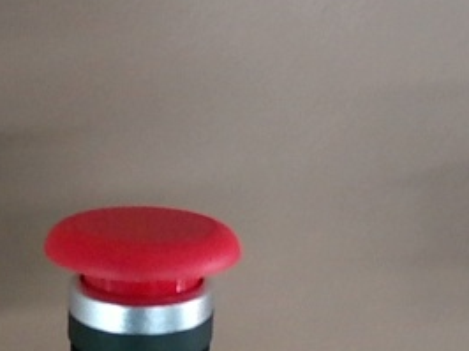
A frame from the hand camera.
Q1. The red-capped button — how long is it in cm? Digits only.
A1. 3.8

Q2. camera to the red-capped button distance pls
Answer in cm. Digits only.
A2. 12.9

